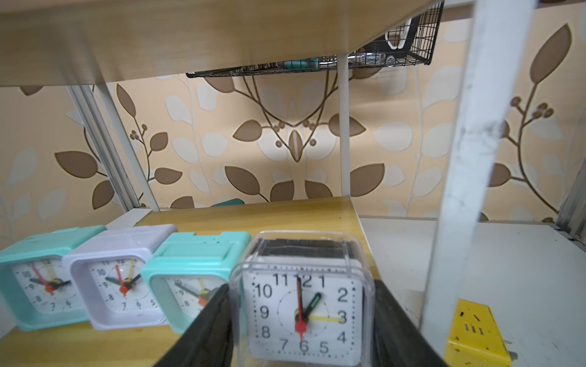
Between point (508,346) and point (145,325), which is further from where the shot was taken? Answer in a sentence.

Point (508,346) lies farther out.

For this image, determine the depth of point (140,229). A rough figure will do. Tell me briefly.

Around 6 in.

what's the gap in depth from point (69,321) to point (533,283)
A rough figure will do. Answer in a sentence.

It's 7 in farther away.

